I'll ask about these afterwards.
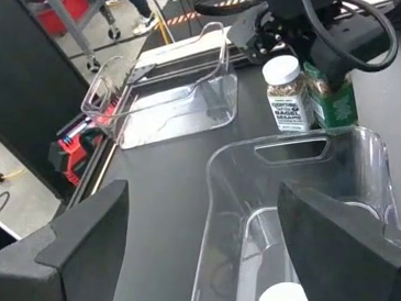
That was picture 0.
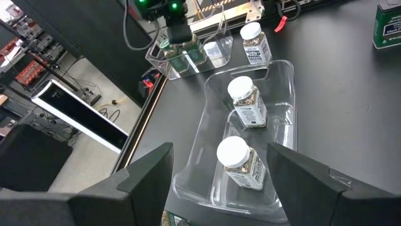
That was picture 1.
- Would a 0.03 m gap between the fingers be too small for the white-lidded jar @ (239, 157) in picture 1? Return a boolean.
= True
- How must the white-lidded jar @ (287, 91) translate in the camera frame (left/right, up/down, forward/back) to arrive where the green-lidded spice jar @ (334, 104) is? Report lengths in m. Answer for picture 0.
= right: 0.054, then down: 0.017, then back: 0.013
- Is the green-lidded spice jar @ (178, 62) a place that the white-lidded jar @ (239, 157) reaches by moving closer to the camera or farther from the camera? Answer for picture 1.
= farther
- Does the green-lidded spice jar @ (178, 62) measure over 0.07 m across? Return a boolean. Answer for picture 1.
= False
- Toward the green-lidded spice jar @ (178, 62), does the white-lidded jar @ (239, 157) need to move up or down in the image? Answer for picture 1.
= up
